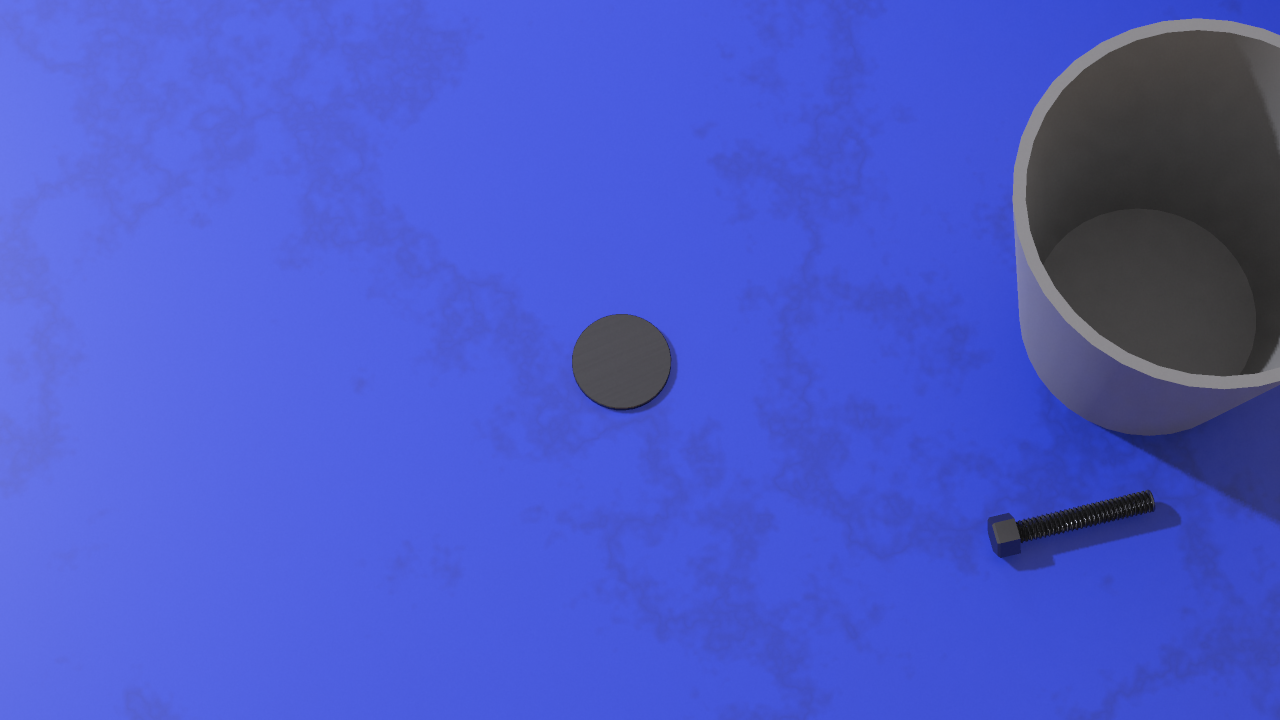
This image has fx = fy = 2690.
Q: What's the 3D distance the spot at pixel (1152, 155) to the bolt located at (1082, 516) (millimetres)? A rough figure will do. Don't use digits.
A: Ninety-three millimetres
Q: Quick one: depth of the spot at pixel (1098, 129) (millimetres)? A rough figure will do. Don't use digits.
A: Six hundred fifty-nine millimetres
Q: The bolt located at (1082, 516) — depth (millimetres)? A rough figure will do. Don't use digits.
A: Six hundred seventy-four millimetres
